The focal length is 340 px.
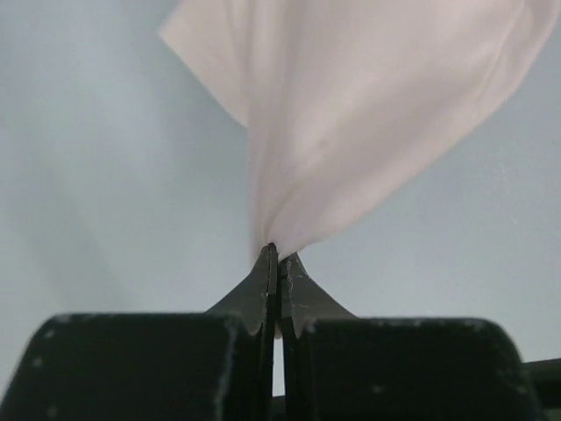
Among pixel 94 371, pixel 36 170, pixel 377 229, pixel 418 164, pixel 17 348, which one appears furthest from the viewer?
pixel 17 348

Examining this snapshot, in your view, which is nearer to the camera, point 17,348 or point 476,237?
point 476,237

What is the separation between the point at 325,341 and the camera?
3.3 cm

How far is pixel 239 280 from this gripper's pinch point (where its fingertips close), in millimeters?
141

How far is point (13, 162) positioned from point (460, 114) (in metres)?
0.351

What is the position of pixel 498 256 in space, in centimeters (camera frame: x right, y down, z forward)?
(15.1, 3.0, 23.8)

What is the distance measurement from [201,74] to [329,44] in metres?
0.091

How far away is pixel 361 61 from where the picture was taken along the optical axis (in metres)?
0.212

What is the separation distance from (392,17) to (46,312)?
388mm

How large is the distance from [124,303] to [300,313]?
28.3 cm

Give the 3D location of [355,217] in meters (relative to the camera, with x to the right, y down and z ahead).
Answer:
(0.051, 0.003, 0.244)

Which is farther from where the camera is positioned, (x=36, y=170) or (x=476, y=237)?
(x=36, y=170)

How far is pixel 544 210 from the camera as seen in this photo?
0.731ft

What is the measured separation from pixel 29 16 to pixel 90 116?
80 millimetres

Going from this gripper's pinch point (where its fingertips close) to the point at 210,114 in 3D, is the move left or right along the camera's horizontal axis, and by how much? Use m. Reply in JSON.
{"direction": "left", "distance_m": 0.050}

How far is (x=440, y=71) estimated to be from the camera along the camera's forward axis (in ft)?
0.678

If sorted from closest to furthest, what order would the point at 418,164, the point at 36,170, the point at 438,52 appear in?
the point at 438,52
the point at 418,164
the point at 36,170

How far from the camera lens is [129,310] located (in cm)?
31.2

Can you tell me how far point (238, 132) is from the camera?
0.245 meters

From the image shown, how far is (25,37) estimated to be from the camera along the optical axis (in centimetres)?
25.6

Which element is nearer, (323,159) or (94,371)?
(94,371)

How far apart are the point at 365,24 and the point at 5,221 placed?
34.2 centimetres

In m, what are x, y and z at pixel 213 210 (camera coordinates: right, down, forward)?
(-0.055, -0.002, 0.268)

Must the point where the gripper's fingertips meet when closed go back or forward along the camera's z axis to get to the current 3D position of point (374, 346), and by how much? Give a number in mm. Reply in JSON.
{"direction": "back", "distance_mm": 117}

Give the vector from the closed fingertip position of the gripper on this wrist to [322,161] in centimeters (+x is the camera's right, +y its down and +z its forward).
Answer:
(2.8, -5.2, 8.0)

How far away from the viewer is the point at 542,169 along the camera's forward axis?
8.49 inches

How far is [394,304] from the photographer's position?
0.861ft
